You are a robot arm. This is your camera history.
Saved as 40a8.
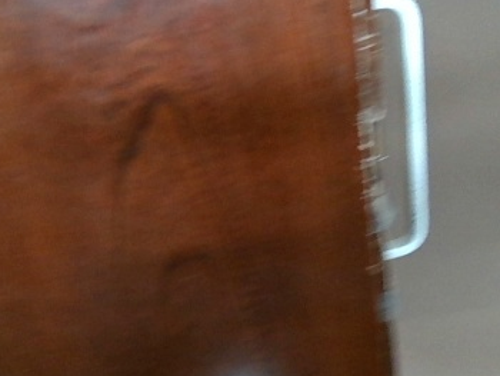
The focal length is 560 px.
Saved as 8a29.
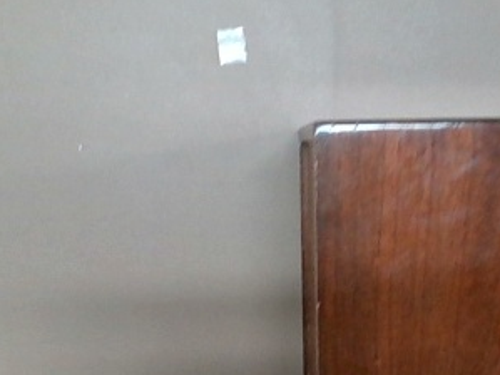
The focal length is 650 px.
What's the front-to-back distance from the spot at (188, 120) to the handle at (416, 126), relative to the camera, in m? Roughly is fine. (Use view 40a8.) By about 0.23m.
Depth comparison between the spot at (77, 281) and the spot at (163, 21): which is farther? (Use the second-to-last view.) I think the spot at (77, 281).
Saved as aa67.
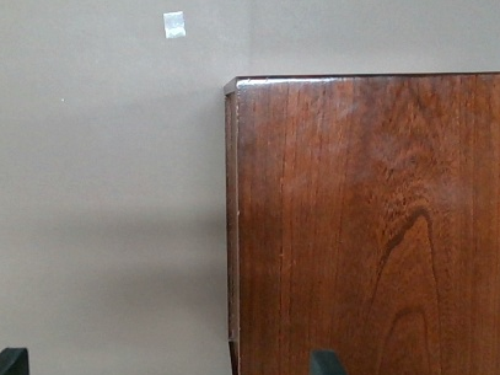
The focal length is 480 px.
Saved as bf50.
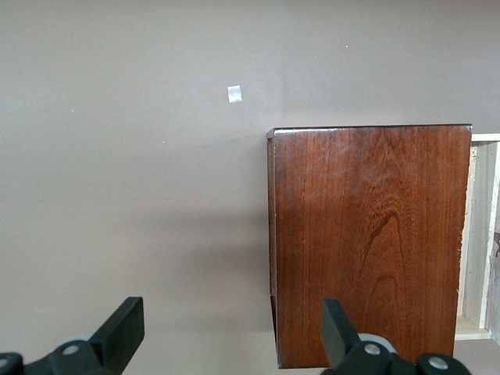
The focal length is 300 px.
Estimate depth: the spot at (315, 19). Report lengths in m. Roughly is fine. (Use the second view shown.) Estimated at 0.59m.
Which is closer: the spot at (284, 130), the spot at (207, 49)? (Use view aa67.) Should be the spot at (284, 130).
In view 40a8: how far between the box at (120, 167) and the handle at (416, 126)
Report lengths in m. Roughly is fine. About 0.31m apart.
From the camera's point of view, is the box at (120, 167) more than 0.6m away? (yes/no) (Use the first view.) no
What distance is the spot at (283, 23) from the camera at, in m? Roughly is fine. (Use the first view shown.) The spot at (283, 23) sits about 0.26m away.
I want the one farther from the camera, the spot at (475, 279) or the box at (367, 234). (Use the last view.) I'd go with the spot at (475, 279).
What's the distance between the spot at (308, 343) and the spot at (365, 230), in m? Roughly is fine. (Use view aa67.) Somewhere around 0.11m.
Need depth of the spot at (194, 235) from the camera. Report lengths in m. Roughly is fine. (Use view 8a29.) Maybe 0.61m.
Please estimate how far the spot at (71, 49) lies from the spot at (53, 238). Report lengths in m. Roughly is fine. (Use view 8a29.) Close to 0.17m.
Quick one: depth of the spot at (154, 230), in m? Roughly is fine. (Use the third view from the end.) 0.61m from the camera.
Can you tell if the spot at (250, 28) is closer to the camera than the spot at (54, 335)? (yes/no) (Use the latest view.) yes
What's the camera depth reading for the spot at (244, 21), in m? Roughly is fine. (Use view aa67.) It's 0.58m away.
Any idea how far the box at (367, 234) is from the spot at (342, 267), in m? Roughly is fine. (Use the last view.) roughly 0.06m
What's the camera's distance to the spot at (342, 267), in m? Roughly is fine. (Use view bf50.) 0.41m from the camera.
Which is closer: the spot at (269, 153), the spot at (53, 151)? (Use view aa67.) Looks like the spot at (269, 153).
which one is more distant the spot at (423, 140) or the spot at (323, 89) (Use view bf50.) The spot at (323, 89), I'd say.
